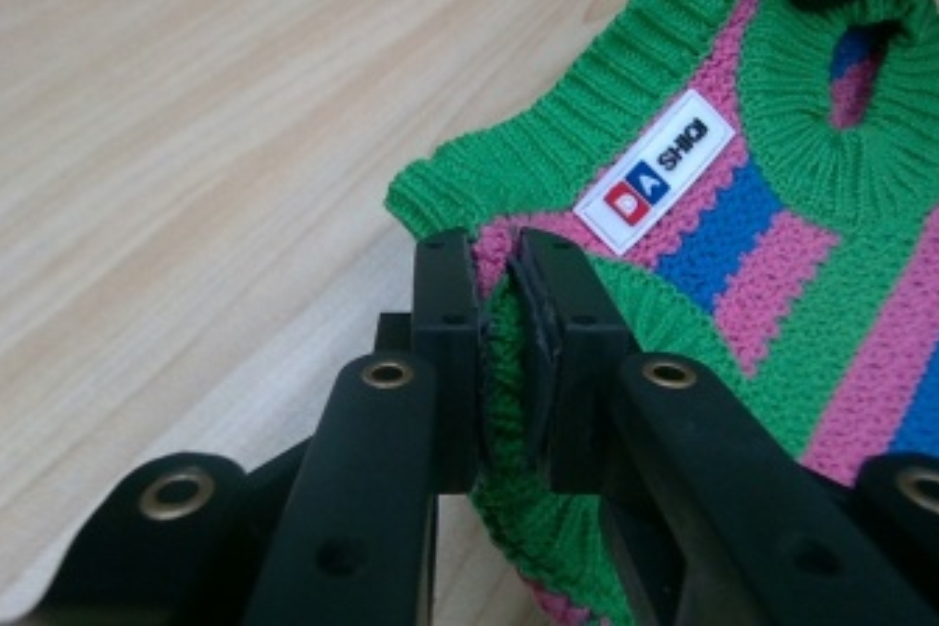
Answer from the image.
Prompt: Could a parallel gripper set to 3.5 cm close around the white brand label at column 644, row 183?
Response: yes

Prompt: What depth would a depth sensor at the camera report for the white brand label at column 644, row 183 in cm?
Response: 12.1

